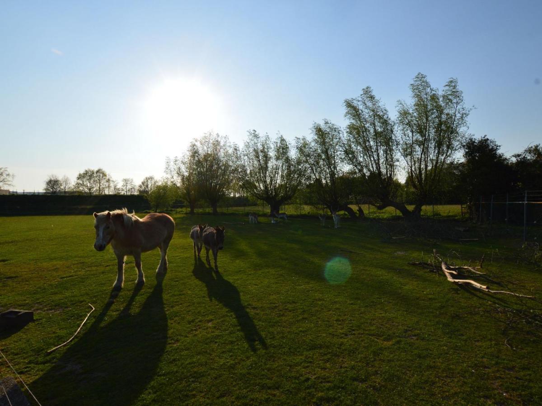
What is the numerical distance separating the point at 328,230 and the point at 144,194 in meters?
49.9

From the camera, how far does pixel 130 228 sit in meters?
7.28

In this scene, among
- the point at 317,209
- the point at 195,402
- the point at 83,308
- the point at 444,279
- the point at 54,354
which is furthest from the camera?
the point at 317,209

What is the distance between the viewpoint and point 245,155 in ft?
135

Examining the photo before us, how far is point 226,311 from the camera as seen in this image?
5.76m

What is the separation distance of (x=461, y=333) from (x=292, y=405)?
3701 mm

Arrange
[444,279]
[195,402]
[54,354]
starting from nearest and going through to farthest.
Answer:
1. [195,402]
2. [54,354]
3. [444,279]

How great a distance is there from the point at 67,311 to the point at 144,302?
1.56m

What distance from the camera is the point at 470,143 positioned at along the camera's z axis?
27672 millimetres

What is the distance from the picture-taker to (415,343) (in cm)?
445

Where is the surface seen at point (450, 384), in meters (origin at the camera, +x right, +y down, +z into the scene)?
(2.38, 2.40, 3.44)

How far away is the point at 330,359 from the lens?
3994mm

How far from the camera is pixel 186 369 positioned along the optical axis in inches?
149

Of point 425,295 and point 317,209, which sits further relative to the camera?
point 317,209

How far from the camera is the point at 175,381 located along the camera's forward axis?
352 centimetres

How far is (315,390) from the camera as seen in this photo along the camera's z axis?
3.34 meters

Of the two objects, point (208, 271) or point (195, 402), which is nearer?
point (195, 402)

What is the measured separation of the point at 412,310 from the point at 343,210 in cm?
3208

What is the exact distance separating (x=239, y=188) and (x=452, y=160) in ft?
92.5

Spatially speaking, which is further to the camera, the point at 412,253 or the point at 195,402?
the point at 412,253

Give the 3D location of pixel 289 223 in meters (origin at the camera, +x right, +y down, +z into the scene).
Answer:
(2.17, 2.38, 30.19)

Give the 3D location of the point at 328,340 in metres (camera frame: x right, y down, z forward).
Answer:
(0.99, 2.39, 4.54)

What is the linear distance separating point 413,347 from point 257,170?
36929 mm
